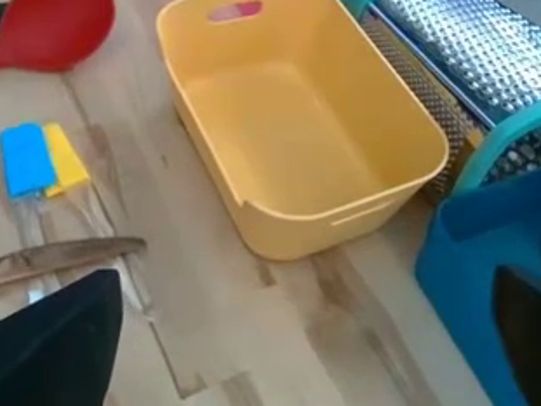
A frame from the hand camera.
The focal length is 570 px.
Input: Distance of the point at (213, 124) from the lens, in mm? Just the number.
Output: 449
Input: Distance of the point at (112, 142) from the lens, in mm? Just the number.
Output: 428
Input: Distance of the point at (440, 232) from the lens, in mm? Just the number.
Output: 356
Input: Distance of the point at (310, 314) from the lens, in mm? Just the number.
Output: 374
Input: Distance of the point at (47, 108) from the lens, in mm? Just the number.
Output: 437
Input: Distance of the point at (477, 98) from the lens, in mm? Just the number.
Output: 375
